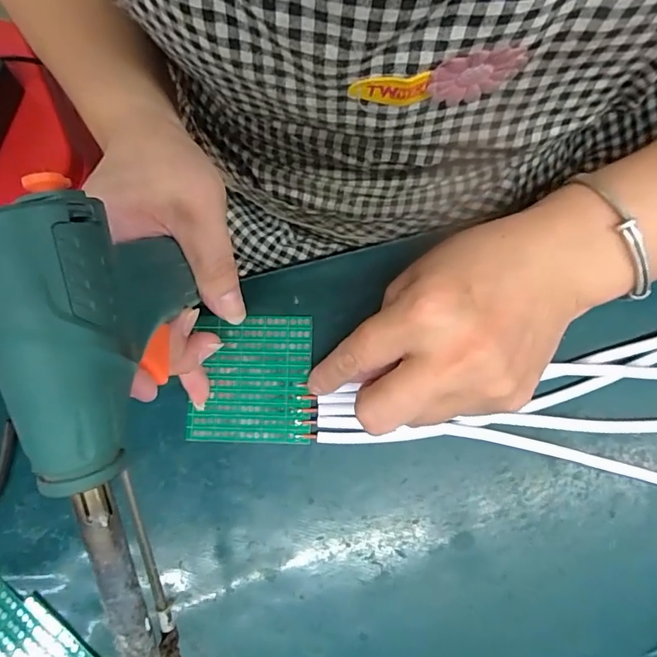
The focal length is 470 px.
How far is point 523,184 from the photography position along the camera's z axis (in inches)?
14.14

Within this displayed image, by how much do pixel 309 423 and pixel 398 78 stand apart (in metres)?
0.17

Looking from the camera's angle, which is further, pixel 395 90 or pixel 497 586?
pixel 497 586

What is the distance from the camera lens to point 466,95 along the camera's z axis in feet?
0.74

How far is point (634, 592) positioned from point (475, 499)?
0.09 m

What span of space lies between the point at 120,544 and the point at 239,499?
0.317 feet

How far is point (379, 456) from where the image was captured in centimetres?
25.1

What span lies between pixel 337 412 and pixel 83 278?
153 millimetres

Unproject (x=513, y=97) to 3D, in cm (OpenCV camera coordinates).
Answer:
(8.8, -11.0, 23.5)

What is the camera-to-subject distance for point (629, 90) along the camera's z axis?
0.25 metres

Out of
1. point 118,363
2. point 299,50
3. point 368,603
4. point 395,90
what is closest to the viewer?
point 118,363

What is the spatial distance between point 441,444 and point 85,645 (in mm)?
214

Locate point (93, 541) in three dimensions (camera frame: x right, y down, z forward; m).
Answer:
(-0.078, 0.070, 0.147)

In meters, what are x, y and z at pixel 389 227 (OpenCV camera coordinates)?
(0.044, -0.074, 0.352)

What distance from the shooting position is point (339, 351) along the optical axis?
223mm

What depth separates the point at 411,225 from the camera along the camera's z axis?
0.35 meters

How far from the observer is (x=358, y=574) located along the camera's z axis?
24.3 cm

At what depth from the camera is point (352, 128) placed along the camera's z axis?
248 mm

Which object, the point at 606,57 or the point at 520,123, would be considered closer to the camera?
the point at 606,57

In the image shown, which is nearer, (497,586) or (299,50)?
(299,50)

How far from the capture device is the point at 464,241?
0.22 meters

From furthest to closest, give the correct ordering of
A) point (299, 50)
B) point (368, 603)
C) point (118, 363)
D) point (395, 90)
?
point (368, 603) → point (395, 90) → point (299, 50) → point (118, 363)

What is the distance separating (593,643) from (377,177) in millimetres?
294
